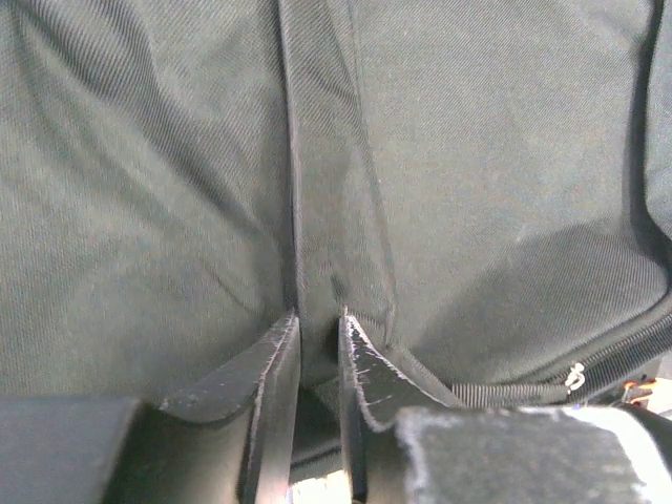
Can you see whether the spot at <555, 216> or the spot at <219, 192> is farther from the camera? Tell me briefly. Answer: The farther one is the spot at <555, 216>.
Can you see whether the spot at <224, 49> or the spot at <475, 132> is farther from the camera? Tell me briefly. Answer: The farther one is the spot at <475, 132>.
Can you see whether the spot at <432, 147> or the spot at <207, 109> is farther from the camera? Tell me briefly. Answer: The farther one is the spot at <432, 147>.
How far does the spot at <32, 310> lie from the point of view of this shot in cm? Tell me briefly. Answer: The camera is 11.7 centimetres from the spot at <32, 310>.
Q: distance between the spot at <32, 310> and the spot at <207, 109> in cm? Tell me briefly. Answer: They're about 8.0 centimetres apart.
